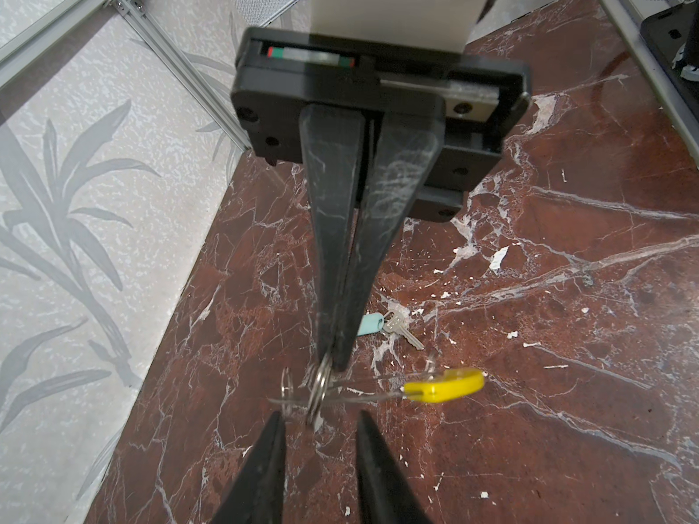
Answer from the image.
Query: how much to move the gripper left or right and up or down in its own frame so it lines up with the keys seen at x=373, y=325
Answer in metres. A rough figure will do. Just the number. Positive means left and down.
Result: (-0.06, 0.12)
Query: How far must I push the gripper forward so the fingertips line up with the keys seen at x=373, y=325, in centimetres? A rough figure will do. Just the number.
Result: 20
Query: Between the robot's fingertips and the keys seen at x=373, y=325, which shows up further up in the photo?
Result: the keys seen at x=373, y=325
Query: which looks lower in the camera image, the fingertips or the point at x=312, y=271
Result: the fingertips
